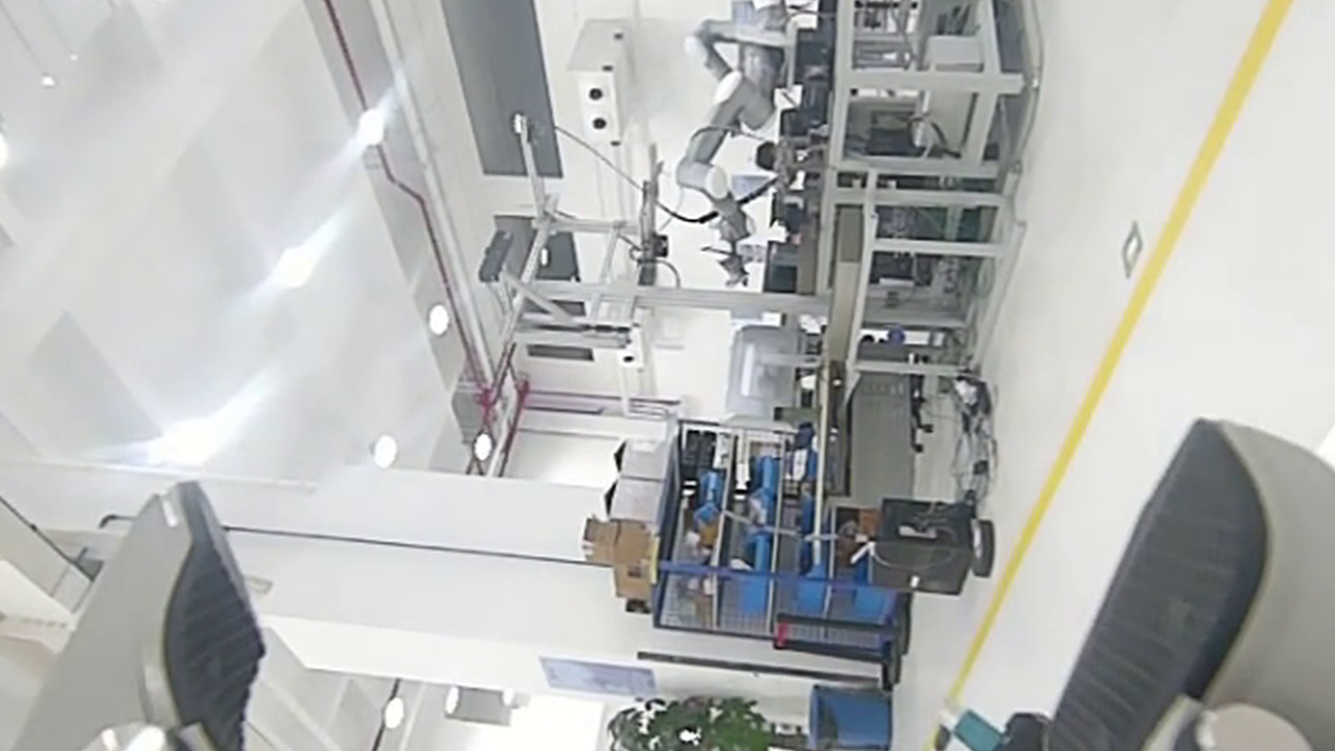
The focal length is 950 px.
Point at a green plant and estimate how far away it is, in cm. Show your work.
Position in the image: (711, 737)
Opposite edges: (610, 743), (798, 732)
Size in the image = √((798 - 610)² + (743 - 732)²) = 188 px
Real size ≈ 123.1 cm
Depth = focal length · real size / size in the image = 950 · 123.1 / 188 = 622.0 cm
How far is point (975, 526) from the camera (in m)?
4.183
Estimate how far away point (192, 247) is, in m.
6.249
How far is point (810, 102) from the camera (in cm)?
423.8
